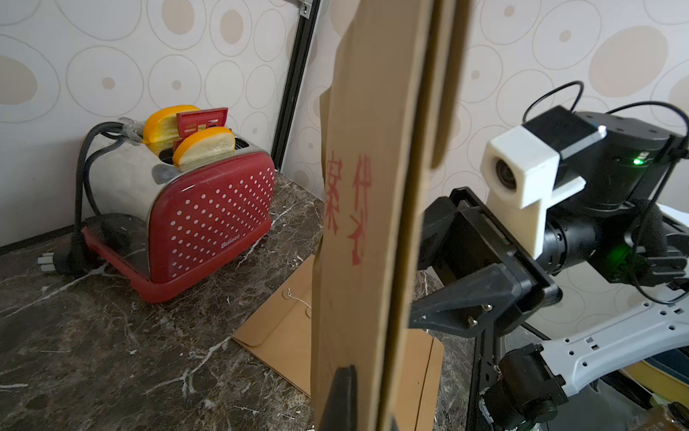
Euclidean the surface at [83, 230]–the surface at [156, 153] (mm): 165
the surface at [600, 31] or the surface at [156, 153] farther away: surface at [600, 31]
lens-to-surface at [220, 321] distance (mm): 443
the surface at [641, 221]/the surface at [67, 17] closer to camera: surface at [641, 221]
